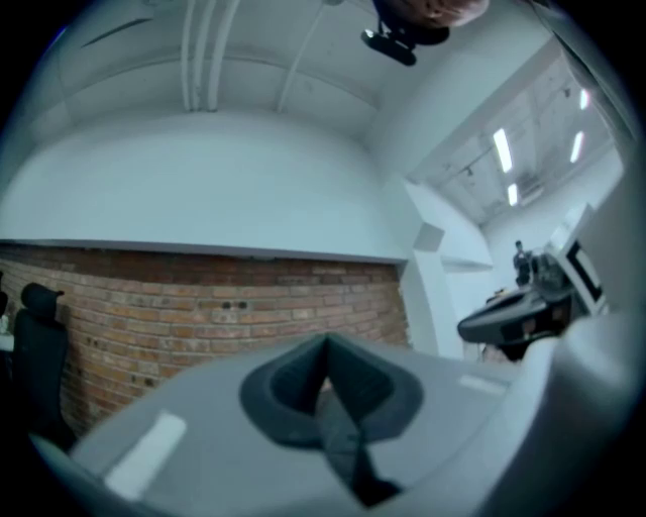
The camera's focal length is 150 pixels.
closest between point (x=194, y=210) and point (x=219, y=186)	point (x=194, y=210)
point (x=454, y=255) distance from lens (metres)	1.486
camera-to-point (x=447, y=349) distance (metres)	0.786
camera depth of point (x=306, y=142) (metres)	1.117
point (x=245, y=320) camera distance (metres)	0.596
